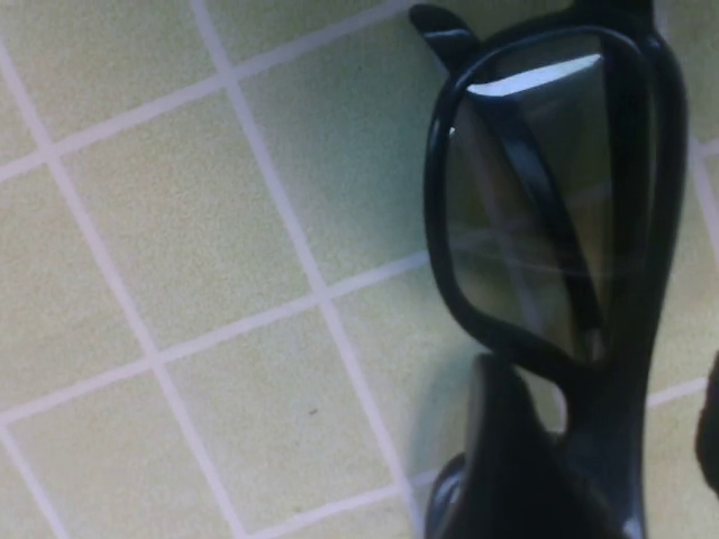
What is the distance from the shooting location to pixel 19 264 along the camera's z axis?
14.9 centimetres

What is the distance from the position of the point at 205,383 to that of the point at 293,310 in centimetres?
2.7

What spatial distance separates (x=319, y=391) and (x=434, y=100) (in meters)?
0.068

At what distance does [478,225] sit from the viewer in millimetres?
142

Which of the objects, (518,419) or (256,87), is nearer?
(518,419)

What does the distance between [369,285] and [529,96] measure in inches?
1.99

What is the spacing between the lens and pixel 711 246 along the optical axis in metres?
0.144

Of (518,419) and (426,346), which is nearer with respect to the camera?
(518,419)

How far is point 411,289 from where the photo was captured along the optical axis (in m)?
0.148

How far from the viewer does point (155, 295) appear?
15.0 cm

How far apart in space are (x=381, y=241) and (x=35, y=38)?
0.264ft

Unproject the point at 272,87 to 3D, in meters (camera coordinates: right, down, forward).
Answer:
(-0.017, -0.040, 0.138)

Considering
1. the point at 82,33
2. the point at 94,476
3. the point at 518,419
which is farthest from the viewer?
the point at 94,476

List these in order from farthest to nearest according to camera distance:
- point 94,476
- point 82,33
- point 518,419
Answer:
point 94,476 > point 82,33 > point 518,419

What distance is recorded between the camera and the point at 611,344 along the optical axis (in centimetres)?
14.5

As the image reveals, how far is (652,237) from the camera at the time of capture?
14.1 centimetres

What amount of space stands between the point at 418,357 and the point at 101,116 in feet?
0.276

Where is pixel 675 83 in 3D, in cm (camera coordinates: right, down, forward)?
(6.2, -3.9, 13.5)

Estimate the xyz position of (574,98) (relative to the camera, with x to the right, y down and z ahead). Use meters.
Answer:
(0.043, -0.037, 0.135)

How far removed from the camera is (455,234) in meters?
0.143

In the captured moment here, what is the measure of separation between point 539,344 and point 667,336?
2.9 cm

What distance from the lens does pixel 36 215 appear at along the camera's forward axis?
0.146 metres
